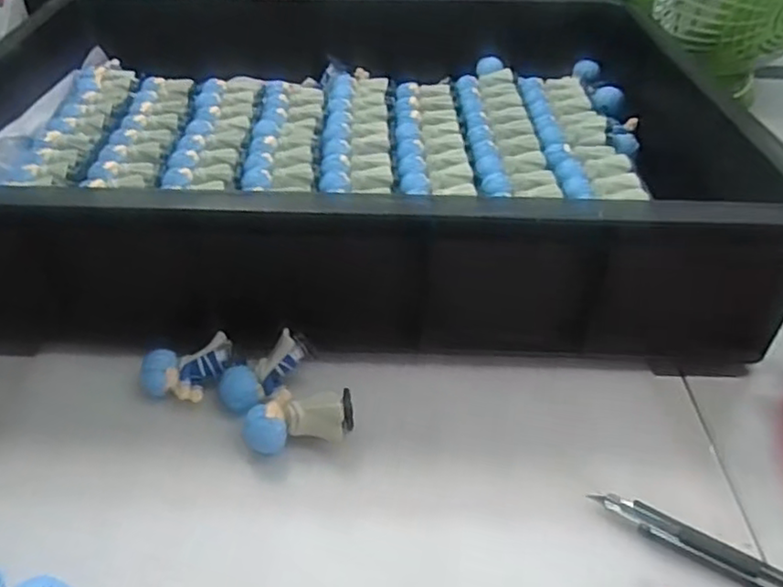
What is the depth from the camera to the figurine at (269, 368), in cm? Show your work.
Opposite edges: (220, 401), (305, 344)
Real size parallel to the image plane ≈ 6.3 cm
Apparent size = √((305 - 220)² + (401 - 344)²) = 102 px
Focal length ≈ 650 px
Depth = focal length · real size / apparent size = 650 · 6.3 / 102 = 40.1 cm
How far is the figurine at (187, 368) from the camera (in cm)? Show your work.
Opposite edges: (140, 384), (231, 359)
Real size parallel to the image plane ≈ 5.8 cm
Apparent size = √((231 - 140)² + (384 - 359)²) = 94 px
Depth = focal length · real size / apparent size = 650 · 5.8 / 94 = 40.1 cm
